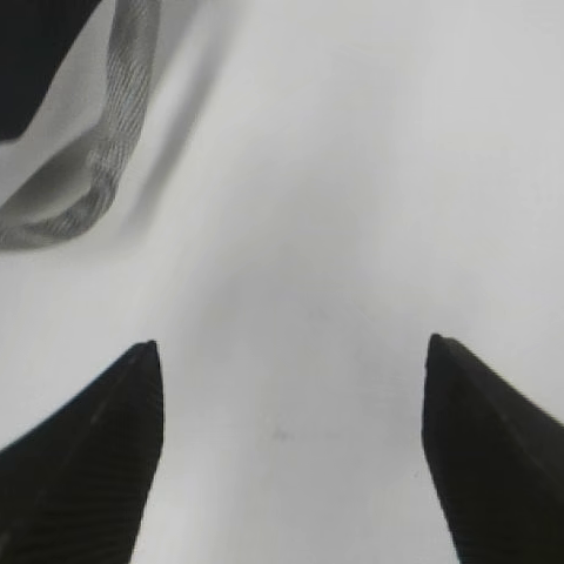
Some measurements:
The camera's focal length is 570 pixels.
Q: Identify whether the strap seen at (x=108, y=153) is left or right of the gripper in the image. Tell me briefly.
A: Left, no doubt.
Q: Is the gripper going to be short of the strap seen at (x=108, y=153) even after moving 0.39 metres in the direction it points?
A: No.
